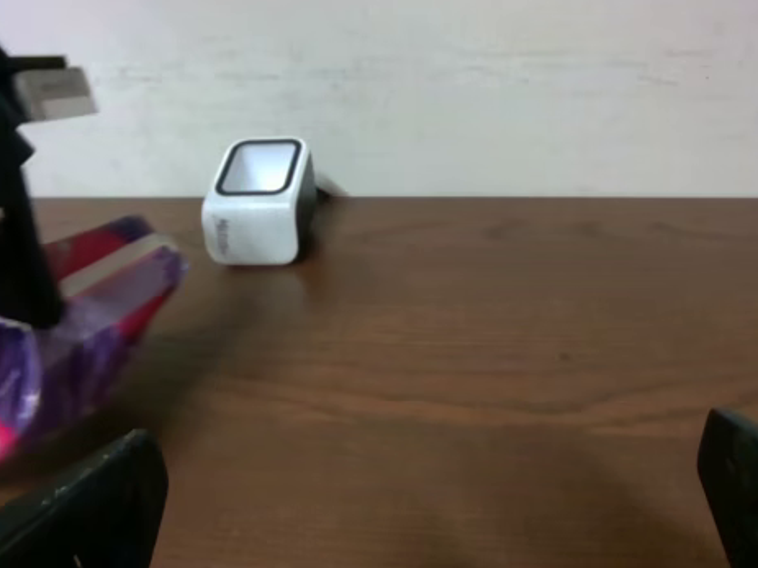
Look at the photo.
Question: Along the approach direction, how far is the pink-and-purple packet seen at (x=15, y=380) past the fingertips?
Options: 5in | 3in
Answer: 5in

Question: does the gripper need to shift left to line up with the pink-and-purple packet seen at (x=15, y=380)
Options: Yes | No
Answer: Yes

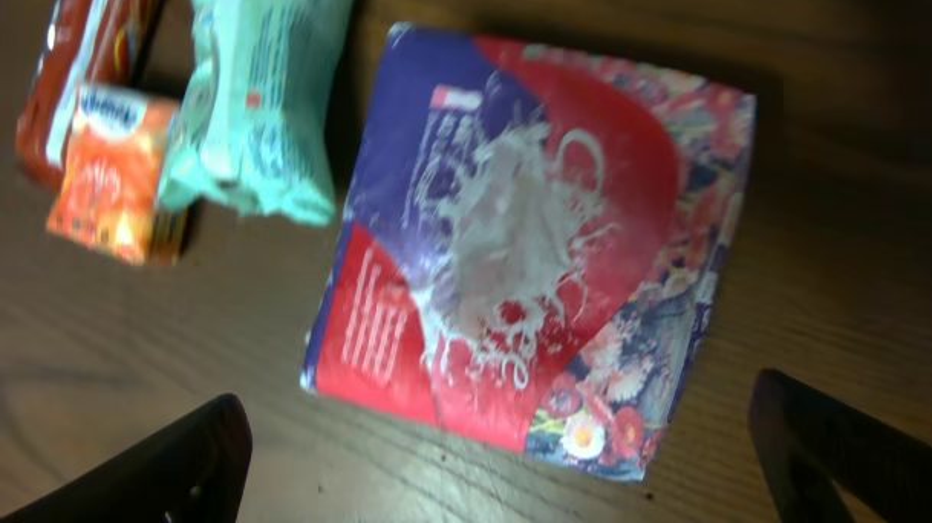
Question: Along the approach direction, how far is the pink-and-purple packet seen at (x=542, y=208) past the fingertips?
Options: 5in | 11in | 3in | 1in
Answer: 3in

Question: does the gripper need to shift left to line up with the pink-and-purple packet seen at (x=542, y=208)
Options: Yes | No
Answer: No

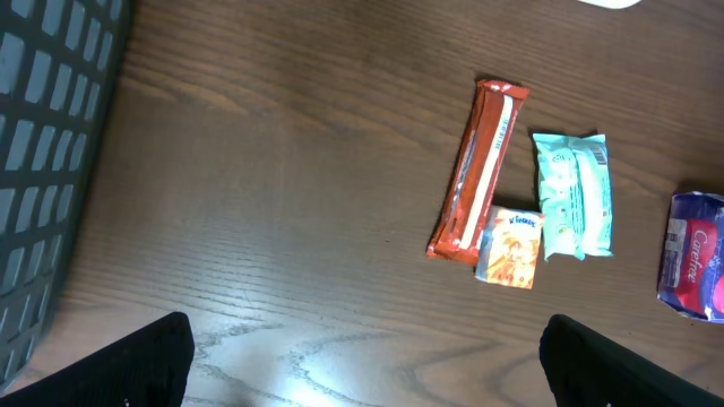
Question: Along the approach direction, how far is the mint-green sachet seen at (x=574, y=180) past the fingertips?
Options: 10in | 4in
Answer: 10in

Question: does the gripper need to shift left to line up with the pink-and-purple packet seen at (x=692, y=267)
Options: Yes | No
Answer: No

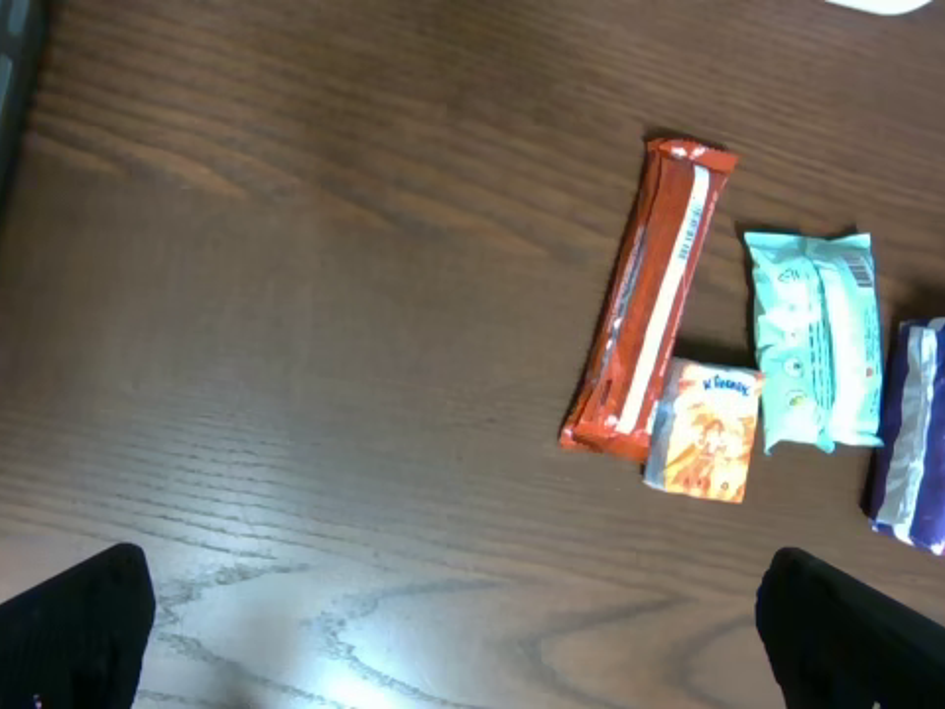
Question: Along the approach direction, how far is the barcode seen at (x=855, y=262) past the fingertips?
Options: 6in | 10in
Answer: 10in

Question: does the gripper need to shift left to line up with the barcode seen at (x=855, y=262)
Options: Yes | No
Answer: No

